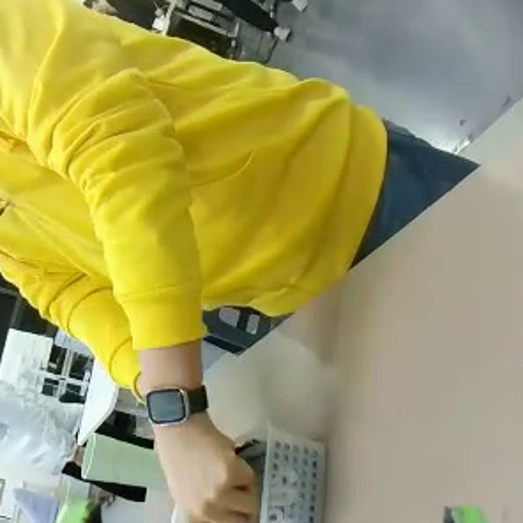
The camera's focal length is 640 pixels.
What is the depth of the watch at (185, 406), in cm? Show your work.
True size: about 6.0 cm
Edge pixels: (147, 408), (207, 405)
Size in the image = sqrt((207 - 147)^2 + (408 - 405)^2) = 60 px
Depth = focal length * true size / size in the image = 640 * 6.0 / 60 = 64.0 cm
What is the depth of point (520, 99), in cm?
179.7
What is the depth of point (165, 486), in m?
1.18
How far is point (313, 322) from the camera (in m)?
0.79
